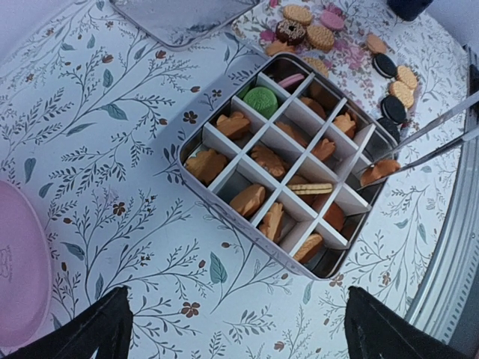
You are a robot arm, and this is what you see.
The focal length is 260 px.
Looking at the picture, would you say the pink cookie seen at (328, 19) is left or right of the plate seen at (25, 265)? right
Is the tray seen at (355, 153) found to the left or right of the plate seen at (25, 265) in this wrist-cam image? right
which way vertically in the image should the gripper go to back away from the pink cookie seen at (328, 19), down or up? down
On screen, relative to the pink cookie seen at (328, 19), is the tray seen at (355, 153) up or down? down
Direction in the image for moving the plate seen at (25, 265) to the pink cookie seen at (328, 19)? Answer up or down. up
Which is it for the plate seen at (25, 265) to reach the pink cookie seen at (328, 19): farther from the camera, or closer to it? farther
